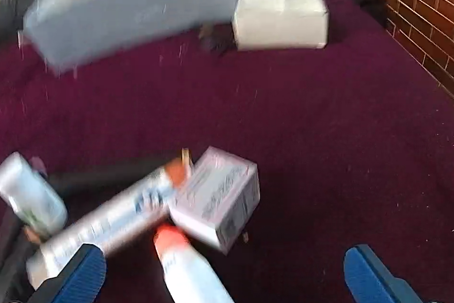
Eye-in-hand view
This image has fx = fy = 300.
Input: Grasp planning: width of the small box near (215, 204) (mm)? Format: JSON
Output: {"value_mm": 43}
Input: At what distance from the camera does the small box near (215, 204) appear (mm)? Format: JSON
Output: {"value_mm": 158}
